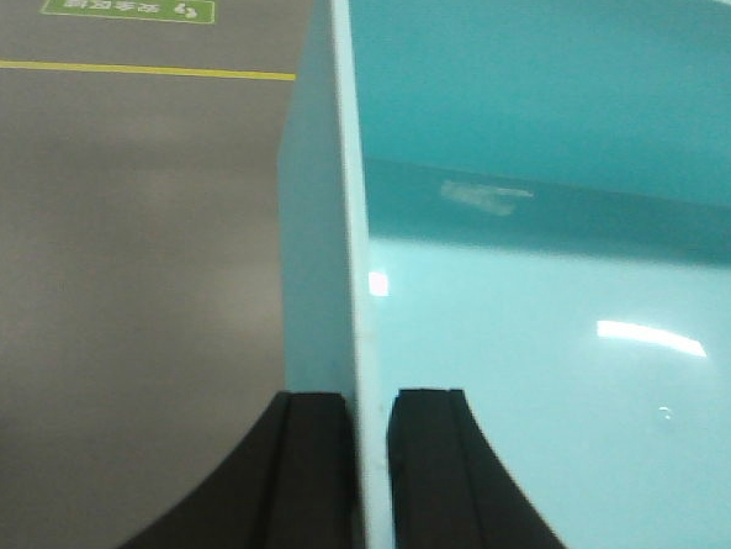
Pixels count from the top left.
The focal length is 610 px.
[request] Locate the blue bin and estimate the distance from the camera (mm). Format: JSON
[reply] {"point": [533, 109], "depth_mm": 206}
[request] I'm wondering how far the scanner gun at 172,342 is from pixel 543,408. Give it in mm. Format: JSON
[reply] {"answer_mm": null}
